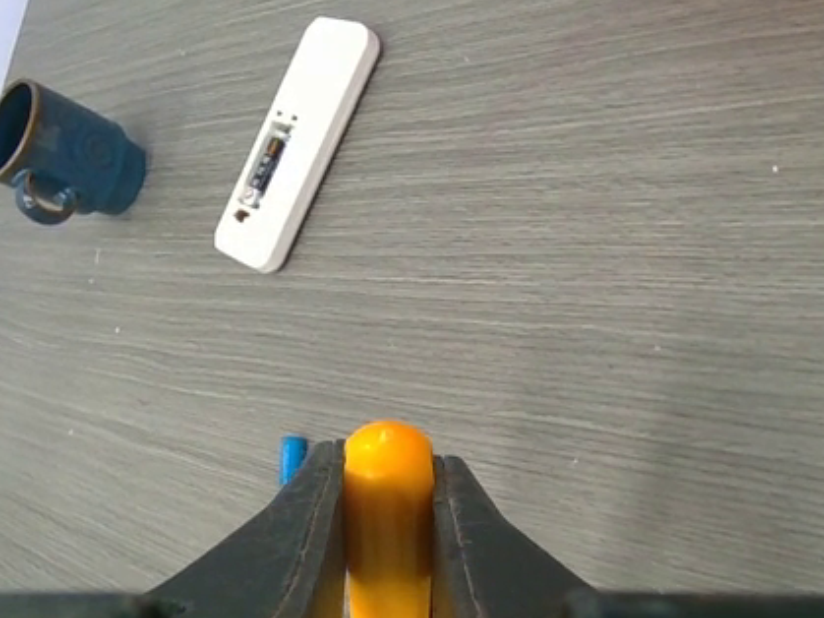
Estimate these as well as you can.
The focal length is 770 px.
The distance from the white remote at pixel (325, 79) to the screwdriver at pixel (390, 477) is 300 mm.
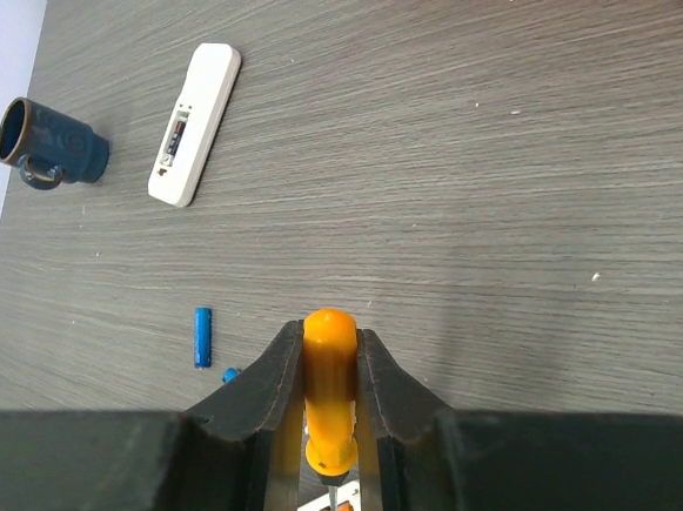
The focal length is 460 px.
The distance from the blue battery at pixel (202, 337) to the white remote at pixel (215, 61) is 212 mm.
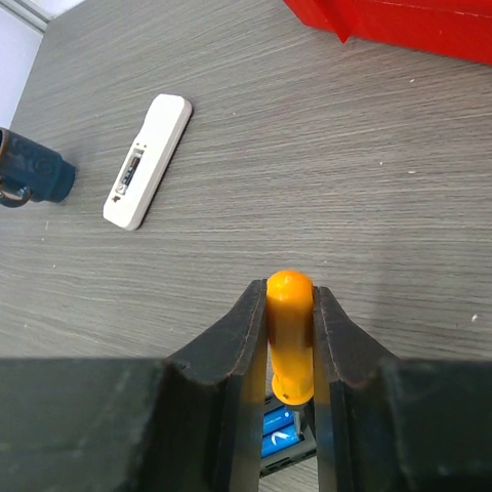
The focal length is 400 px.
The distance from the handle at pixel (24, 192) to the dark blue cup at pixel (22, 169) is 24 mm.
